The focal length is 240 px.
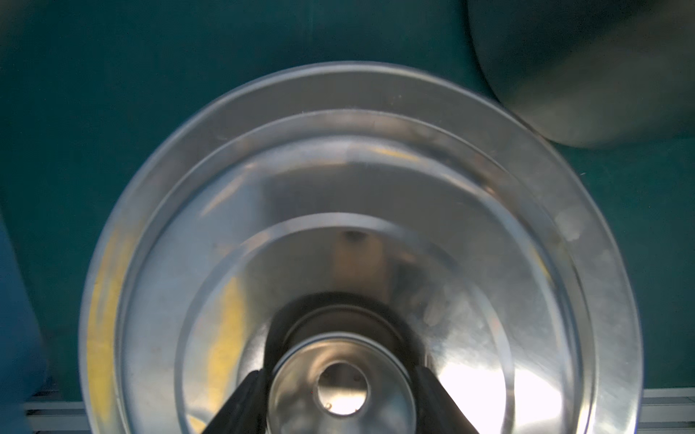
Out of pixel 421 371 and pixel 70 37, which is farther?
pixel 70 37

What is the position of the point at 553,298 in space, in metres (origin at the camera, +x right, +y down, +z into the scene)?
(0.089, 0.029, 0.103)

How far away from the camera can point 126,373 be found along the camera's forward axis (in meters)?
0.119

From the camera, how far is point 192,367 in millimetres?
113

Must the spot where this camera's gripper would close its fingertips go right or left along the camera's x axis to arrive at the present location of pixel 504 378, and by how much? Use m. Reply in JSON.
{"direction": "right", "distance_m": 0.069}

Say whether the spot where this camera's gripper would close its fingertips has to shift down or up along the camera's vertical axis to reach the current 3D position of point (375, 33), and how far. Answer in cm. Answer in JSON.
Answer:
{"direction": "up", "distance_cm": 20.8}

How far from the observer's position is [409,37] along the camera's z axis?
0.692 feet

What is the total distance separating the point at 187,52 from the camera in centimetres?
22.3

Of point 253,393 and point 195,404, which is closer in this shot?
point 253,393

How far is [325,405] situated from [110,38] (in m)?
0.334

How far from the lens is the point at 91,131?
0.791 ft

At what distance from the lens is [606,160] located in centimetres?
22.3

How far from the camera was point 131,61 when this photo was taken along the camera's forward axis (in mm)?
227

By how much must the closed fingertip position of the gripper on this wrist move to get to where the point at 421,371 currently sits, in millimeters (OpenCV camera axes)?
(28, -1, -8)

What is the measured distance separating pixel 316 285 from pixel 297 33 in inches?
8.62

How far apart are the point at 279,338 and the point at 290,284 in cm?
2.2

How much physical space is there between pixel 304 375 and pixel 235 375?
0.039 metres

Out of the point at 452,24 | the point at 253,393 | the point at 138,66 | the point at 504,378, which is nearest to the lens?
the point at 253,393

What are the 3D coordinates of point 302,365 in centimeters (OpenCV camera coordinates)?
(-1.6, 4.9, 9.2)

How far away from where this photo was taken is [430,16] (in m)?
0.207

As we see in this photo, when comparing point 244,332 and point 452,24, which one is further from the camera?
point 452,24

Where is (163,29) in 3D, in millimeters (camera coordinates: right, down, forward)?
(-164, -167, 220)

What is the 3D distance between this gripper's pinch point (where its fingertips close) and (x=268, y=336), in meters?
0.036

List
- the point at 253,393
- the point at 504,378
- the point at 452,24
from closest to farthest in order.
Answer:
1. the point at 253,393
2. the point at 504,378
3. the point at 452,24

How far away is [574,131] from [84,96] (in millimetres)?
456

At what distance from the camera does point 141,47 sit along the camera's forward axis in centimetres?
22.4

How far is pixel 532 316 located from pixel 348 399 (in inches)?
3.28
